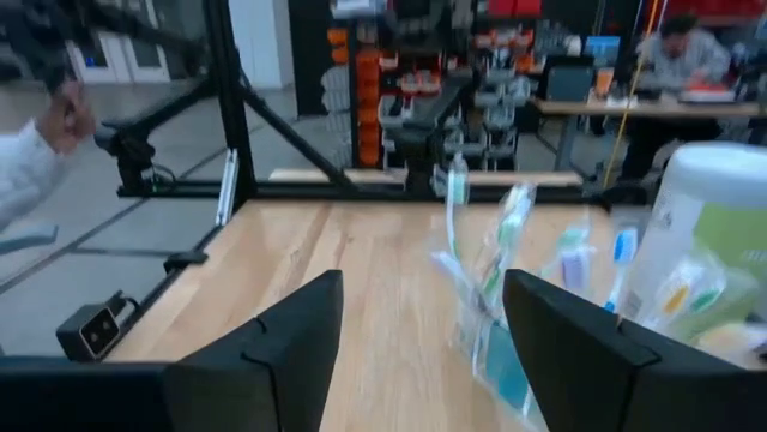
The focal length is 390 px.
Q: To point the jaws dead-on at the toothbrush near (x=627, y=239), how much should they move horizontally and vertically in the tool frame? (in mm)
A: The gripper should go 186 millimetres to the right and 70 millimetres down.
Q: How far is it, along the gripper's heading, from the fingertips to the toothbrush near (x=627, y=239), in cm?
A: 19.4 centimetres forward.
